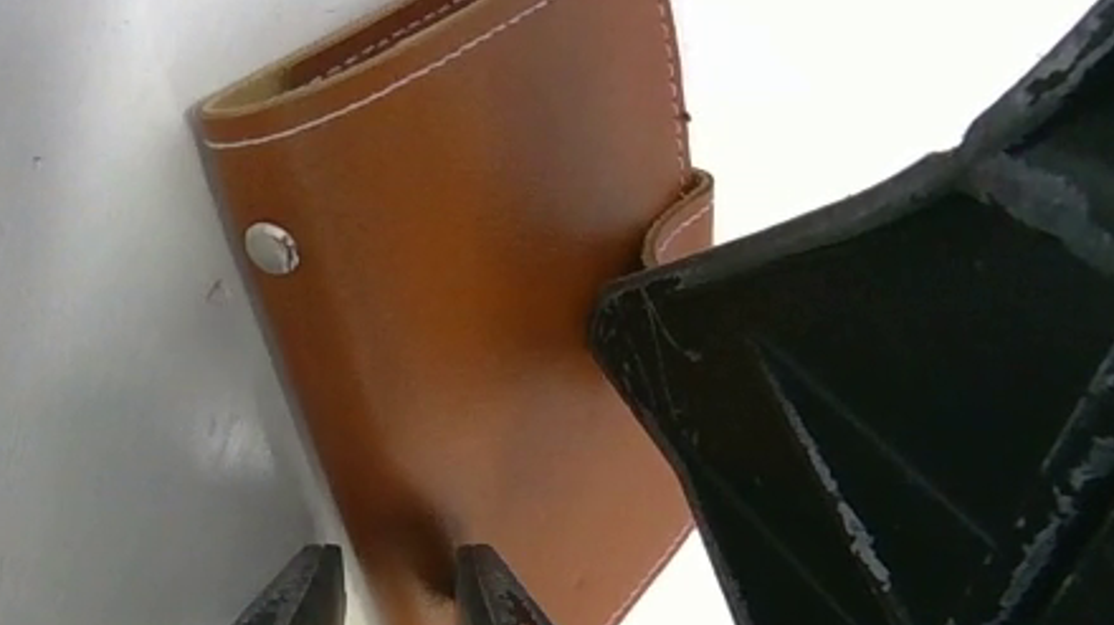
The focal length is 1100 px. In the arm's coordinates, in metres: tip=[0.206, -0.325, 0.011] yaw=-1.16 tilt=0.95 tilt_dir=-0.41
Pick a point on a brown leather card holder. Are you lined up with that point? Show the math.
Brown leather card holder: pixel (449, 163)
Going straight down, the gripper lands at: (387, 570)
Error right in the image: about 0.006 m
Error up in the image: about 0.054 m
Image right, in the arm's axes = (cos(yaw), sin(yaw)) = (cos(-1.16), sin(-1.16)) = (0.399, -0.917)
Image up, in the arm's axes = (-sin(yaw), cos(yaw)) = (0.917, 0.399)
Move = error right * image right + error up * image up = 0.006 * (0.399, -0.917) + 0.054 * (0.917, 0.399) = (0.052, 0.016) m
Target = tip + move = (0.206, -0.325) + (0.052, 0.016) = (0.258, -0.309) m
Distance to move = sqrt(0.052^2 + 0.016^2) = 0.054 m
Lined up (within 0.02 m)? 0.054 >= 0.02, so no
